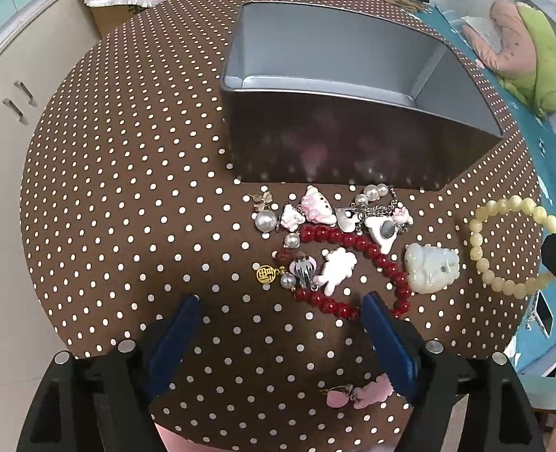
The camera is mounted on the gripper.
<question>The spot at pixel <430, 227> or the spot at pixel <216, 367>: which one is farther away from the camera?
a) the spot at pixel <430, 227>
b) the spot at pixel <216, 367></question>
<answer>a</answer>
<question>The spot at pixel <310, 345> — depth?
a) 7 inches
b) 5 inches
c) 9 inches
d) 3 inches</question>
<answer>b</answer>
<question>Give me the direct distance from the spot at pixel <478, 269> to the spot at pixel <310, 345>.
a) 49 inches
b) 11 inches
c) 5 inches
d) 23 inches</question>
<answer>c</answer>
<question>Calculate the distance from the spot at pixel <316, 343> to the spot at pixel <216, 367>. Roughly is fine.</question>
<answer>2 inches</answer>
<question>At what distance from the camera does the spot at pixel <257, 283> appear?
a) 3 inches
b) 2 inches
c) 5 inches
d) 1 inch</question>
<answer>c</answer>
<question>What's the camera's distance to the spot at pixel <355, 149>?
a) 4 inches
b) 8 inches</question>
<answer>a</answer>
<question>I need to know if the spot at pixel <316, 343> is closer than 9 inches to the camera.
a) No
b) Yes</question>
<answer>b</answer>
